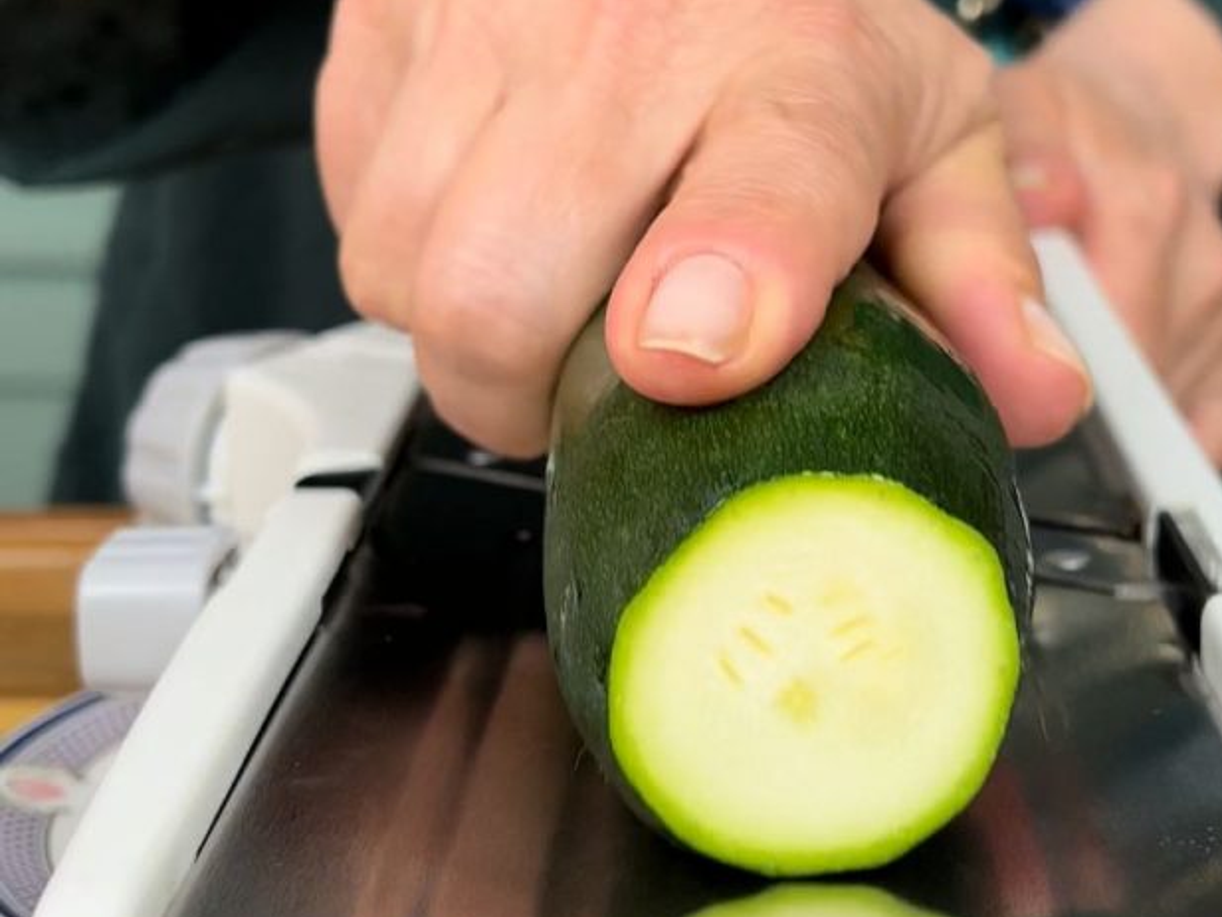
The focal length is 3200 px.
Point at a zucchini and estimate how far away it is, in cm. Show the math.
Position in the image: (789, 591)
Opposite edges: (783, 870), (860, 270)
Size in the image = sqrt((860 - 783)^2 + (870 - 270)^2) = 605 px
True size: about 6.9 cm
Depth = focal length * true size / size in the image = 3200 * 6.9 / 605 = 36.5 cm
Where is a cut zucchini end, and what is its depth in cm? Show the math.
Position in the image: (814, 676)
Opposite edges: (648, 807), (985, 541)
Size in the image = sqrt((985 - 648)^2 + (807 - 541)^2) = 429 px
True size: about 4.9 cm
Depth = focal length * true size / size in the image = 3200 * 4.9 / 429 = 36.6 cm
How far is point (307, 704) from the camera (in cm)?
40.2
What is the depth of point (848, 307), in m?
0.398
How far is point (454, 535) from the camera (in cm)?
46.1
